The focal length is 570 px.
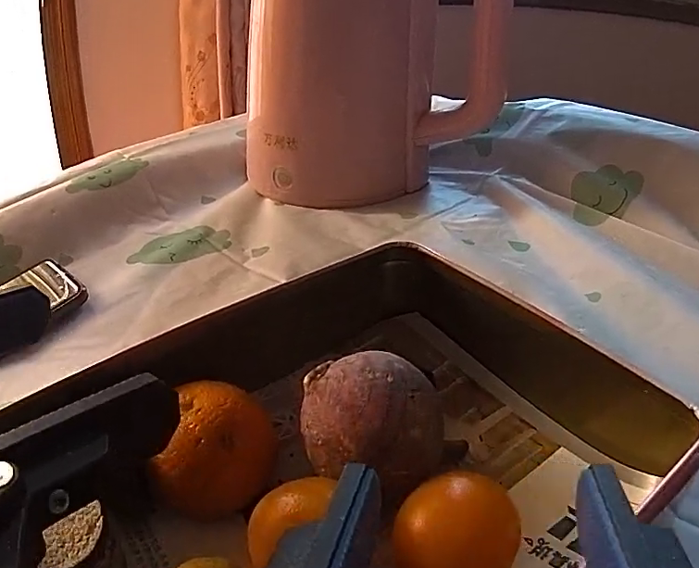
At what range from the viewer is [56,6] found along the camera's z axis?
82.8cm

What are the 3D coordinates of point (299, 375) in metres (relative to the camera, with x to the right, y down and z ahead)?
(-0.021, 0.038, 0.236)

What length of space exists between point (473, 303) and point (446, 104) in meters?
0.220

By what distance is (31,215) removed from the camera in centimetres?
36.3

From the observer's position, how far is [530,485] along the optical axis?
177mm

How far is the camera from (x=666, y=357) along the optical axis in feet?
0.739

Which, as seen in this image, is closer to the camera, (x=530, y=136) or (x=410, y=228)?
(x=410, y=228)

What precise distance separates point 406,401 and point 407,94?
262mm

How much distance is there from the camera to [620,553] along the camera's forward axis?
0.253ft

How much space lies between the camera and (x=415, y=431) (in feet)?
0.512

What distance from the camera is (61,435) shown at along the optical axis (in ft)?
0.326

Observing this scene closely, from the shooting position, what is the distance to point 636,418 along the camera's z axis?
162 mm

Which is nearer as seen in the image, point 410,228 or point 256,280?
point 256,280

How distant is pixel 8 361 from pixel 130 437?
205mm

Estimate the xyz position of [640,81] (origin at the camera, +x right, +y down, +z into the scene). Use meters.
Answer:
(0.797, -0.603, 1.400)

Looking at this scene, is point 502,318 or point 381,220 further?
point 381,220

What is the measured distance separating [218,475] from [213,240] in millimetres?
215
